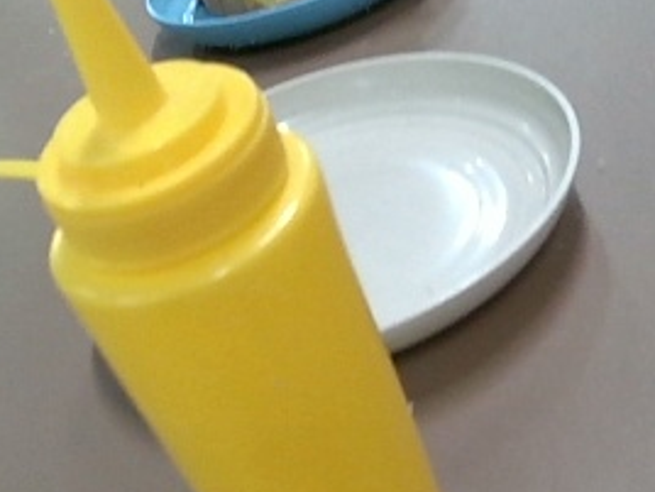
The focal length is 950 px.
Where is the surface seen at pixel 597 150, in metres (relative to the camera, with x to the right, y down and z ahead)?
(0.107, -0.037, 0.377)

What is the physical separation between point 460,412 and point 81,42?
18.5cm

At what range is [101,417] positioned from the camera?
33.8cm

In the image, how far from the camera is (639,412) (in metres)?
0.264

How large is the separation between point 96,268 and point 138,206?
0.052ft

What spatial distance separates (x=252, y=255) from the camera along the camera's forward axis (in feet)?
0.457

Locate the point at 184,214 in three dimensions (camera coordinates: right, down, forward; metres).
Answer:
(-0.020, -0.004, 0.136)

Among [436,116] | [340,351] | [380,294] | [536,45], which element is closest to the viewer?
[340,351]

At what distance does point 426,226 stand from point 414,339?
72 mm

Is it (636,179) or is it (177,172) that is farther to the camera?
(636,179)

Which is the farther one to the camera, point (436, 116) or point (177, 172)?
point (436, 116)

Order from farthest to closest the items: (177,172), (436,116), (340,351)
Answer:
(436,116), (340,351), (177,172)

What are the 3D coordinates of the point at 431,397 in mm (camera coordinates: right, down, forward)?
(33, 48, 294)

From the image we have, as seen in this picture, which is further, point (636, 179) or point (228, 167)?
point (636, 179)

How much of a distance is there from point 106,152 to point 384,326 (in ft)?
0.541

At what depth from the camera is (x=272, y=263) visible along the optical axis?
14.1cm

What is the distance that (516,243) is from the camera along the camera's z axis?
0.304 metres

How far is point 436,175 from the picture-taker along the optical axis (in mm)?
389

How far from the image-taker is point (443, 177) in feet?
1.263

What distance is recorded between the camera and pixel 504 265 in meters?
0.300

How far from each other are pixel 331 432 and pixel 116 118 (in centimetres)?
6.4

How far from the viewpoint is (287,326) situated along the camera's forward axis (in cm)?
14.7
